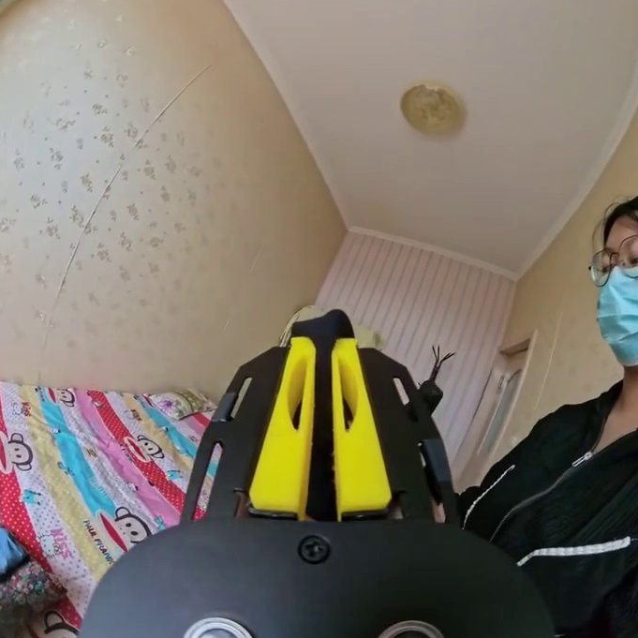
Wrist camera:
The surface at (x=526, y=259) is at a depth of 2.27 m.
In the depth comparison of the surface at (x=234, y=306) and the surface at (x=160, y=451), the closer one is the surface at (x=160, y=451).
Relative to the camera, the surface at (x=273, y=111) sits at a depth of 1.75 m.
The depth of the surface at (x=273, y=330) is 2.75 m.
